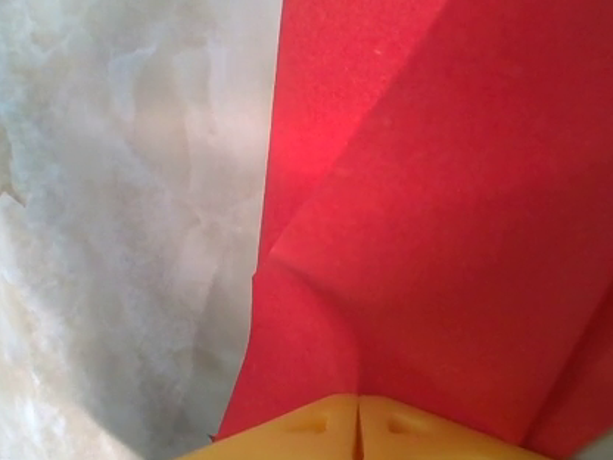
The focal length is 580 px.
Tell which is farther away: the point at (x=286, y=190) or the creased red layers at (x=478, y=139).
It's the point at (x=286, y=190).
What distance is the point at (x=591, y=183) from the camera at?
60 millimeters from the camera.
please estimate depth for the point at (x=375, y=285)
Maybe 85 millimeters.
The point at (x=152, y=145) further away than the point at (x=260, y=140)? Write 1 for yes and 0 for no.
1
distance from camera to the point at (x=224, y=190)?
It's about 109 millimeters away.
